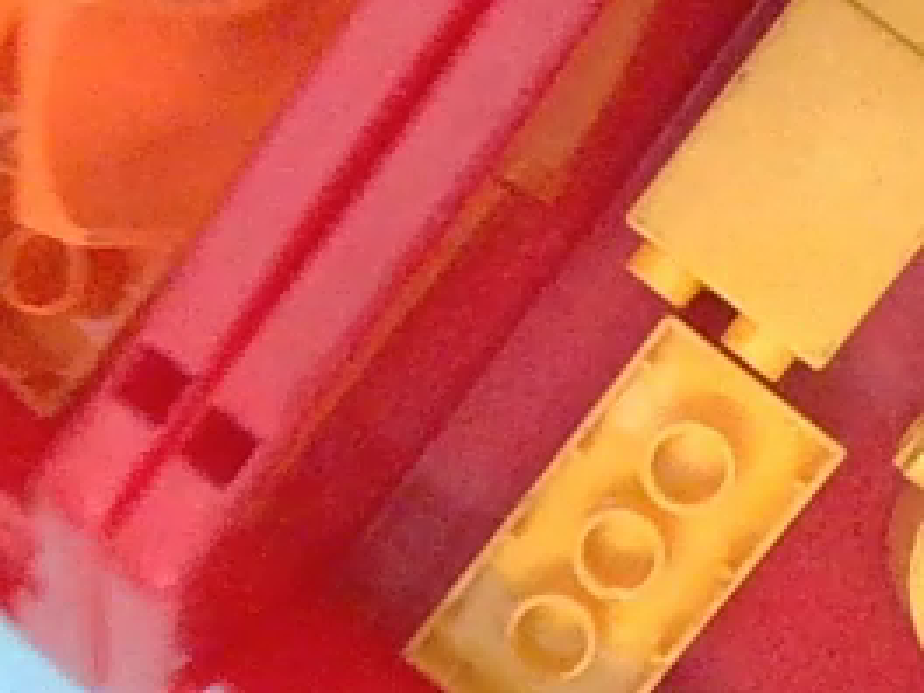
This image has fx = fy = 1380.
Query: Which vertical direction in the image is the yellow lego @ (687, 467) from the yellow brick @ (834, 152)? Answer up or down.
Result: down
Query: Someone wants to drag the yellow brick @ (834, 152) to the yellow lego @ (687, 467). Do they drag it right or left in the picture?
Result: left
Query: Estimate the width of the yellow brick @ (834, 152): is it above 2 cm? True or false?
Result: True.
